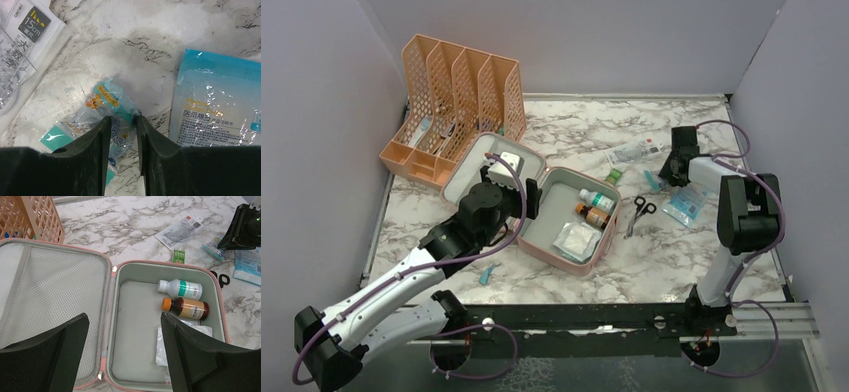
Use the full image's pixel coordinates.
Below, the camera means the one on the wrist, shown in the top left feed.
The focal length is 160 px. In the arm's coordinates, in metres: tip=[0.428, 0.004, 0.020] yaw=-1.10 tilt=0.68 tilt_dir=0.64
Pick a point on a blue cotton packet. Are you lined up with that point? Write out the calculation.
Blue cotton packet: at (220, 101)
Where the gripper would land if lowered straight down: (123, 118)
Gap right in the picture ~ 0.081 m
Gap up in the picture ~ 0.018 m
Picture right, in the arm's axes = (cos(yaw), sin(yaw)) = (cos(-1.10), sin(-1.10)) = (0.454, -0.891)
Picture up, in the arm's axes = (-sin(yaw), cos(yaw)) = (0.891, 0.454)
Move = gap right * picture right + gap up * picture up = 0.081 * (0.454, -0.891) + 0.018 * (0.891, 0.454) = (0.053, -0.064) m
New position = tip + move = (0.428, 0.004) + (0.053, -0.064) = (0.481, -0.060) m
Length of the move = sqrt(0.053**2 + (-0.064)**2) = 0.083 m
Lined up (within 0.02 m)? 0.083 >= 0.02, so no
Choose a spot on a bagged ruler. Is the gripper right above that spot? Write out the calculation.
Bagged ruler: at (23, 43)
Where the gripper would land if lowered straight down: (123, 118)
Gap right in the picture ~ -0.091 m
Gap up in the picture ~ 0.068 m
Picture right, in the arm's axes = (cos(yaw), sin(yaw)) = (cos(-1.10), sin(-1.10)) = (0.454, -0.891)
Picture up, in the arm's axes = (-sin(yaw), cos(yaw)) = (0.891, 0.454)
Move = gap right * picture right + gap up * picture up = -0.091 * (0.454, -0.891) + 0.068 * (0.891, 0.454) = (0.019, 0.112) m
New position = tip + move = (0.428, 0.004) + (0.019, 0.112) = (0.447, 0.116) m
Length of the move = sqrt(0.019**2 + 0.112**2) = 0.114 m
Lined up (within 0.02 m)? 0.114 >= 0.02, so no
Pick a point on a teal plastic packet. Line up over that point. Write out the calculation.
Teal plastic packet: at (101, 96)
Where the gripper would land if lowered straight down: (123, 118)
Gap right in the picture ~ -0.018 m
Gap up in the picture ~ 0.022 m
Picture right, in the arm's axes = (cos(yaw), sin(yaw)) = (cos(-1.10), sin(-1.10)) = (0.454, -0.891)
Picture up, in the arm's axes = (-sin(yaw), cos(yaw)) = (0.891, 0.454)
Move = gap right * picture right + gap up * picture up = -0.018 * (0.454, -0.891) + 0.022 * (0.891, 0.454) = (0.011, 0.026) m
New position = tip + move = (0.428, 0.004) + (0.011, 0.026) = (0.439, 0.030) m
Length of the move = sqrt(0.011**2 + 0.026**2) = 0.028 m
Lined up already (within 0.02 m)? 0.028 >= 0.02, so no
